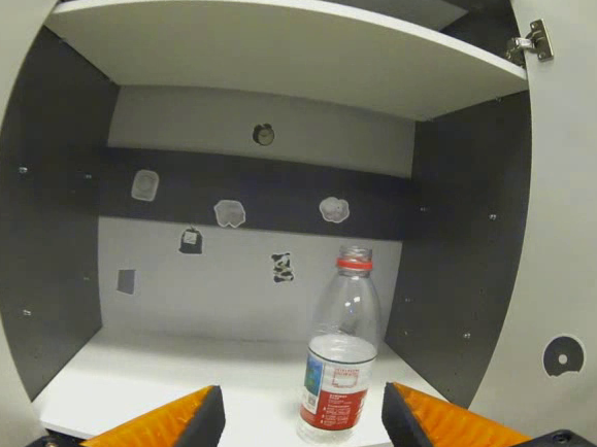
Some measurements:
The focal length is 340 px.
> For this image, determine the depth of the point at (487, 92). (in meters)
approximately 0.314 m
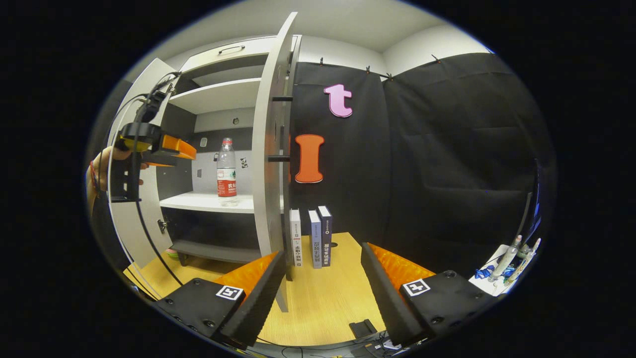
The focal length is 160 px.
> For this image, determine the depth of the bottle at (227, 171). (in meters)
approximately 0.381 m
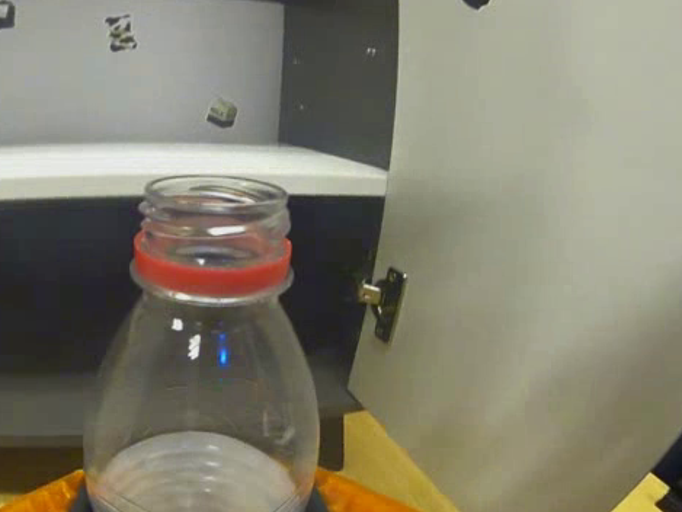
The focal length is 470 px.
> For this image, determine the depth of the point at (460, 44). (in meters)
approximately 0.257 m
